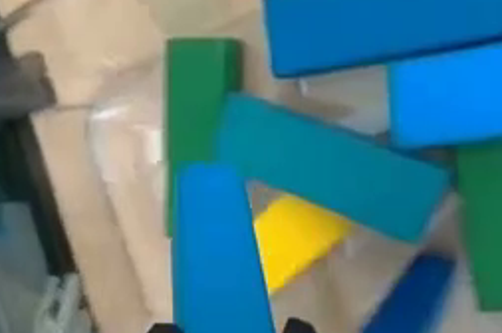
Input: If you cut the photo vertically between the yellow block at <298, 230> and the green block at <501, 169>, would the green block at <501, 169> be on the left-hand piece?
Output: no
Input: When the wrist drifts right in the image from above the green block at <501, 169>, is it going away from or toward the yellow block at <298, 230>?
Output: away from
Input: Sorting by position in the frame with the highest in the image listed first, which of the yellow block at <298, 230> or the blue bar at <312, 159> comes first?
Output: the blue bar
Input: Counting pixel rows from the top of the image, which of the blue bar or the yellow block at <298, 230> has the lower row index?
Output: the blue bar
